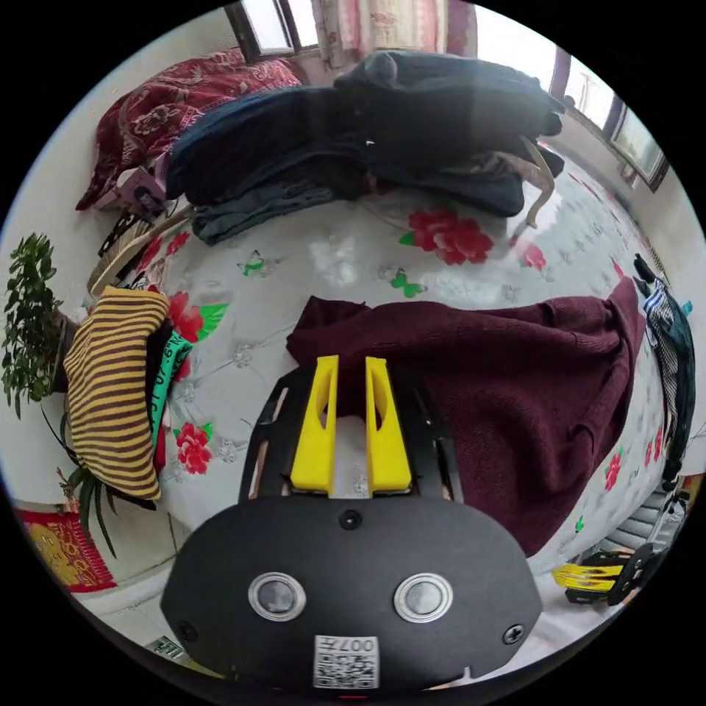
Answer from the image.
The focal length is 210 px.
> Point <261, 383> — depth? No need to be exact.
26 cm.
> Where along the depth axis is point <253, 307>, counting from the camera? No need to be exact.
29 cm.
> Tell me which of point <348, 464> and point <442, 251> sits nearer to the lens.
Point <348, 464>.
